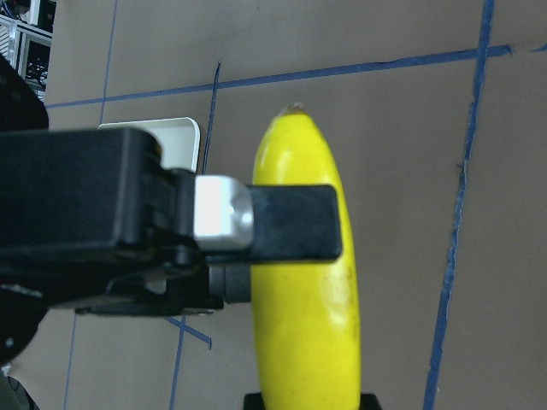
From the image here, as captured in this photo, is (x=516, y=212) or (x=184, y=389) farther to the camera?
(x=184, y=389)

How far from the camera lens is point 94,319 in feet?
2.811

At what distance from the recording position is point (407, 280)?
16.12 inches

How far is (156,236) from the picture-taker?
0.100 metres

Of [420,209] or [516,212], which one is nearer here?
[516,212]

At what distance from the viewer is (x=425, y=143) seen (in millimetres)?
408

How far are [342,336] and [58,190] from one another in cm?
10.2

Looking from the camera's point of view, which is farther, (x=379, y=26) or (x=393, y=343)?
(x=379, y=26)

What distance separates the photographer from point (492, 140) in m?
0.366

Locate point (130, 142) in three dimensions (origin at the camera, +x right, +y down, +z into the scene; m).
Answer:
(-0.035, -0.015, 0.095)

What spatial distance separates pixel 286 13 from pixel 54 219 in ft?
1.758

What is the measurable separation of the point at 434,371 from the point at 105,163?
39.2cm

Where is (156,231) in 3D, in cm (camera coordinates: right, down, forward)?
(-2.9, 0.7, 9.9)

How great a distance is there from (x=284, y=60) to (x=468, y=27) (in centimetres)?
24.1

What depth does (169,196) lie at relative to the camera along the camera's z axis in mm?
106

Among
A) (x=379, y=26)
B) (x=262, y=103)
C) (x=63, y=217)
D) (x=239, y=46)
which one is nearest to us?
(x=63, y=217)

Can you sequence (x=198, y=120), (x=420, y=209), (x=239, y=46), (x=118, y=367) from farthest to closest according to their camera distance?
(x=118, y=367) > (x=198, y=120) > (x=239, y=46) > (x=420, y=209)

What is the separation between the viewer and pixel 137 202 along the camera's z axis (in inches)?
3.73

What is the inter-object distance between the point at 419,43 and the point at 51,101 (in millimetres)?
1076

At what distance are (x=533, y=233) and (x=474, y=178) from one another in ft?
0.227

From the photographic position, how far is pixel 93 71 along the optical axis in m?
0.960

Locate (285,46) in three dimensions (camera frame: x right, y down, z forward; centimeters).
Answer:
(1.6, -21.8, 54.7)

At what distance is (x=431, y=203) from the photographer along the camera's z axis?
1.310 ft
